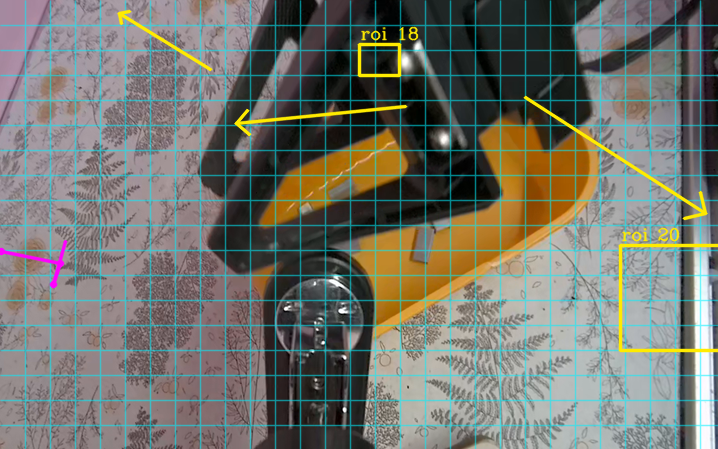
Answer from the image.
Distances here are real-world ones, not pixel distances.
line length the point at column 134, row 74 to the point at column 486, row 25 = 51 centimetres
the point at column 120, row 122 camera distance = 48 centimetres
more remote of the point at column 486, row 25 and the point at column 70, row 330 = The point at column 70, row 330
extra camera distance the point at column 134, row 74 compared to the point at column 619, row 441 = 20 centimetres
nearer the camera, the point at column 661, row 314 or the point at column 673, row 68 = The point at column 661, row 314
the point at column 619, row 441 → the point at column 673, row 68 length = 28 centimetres
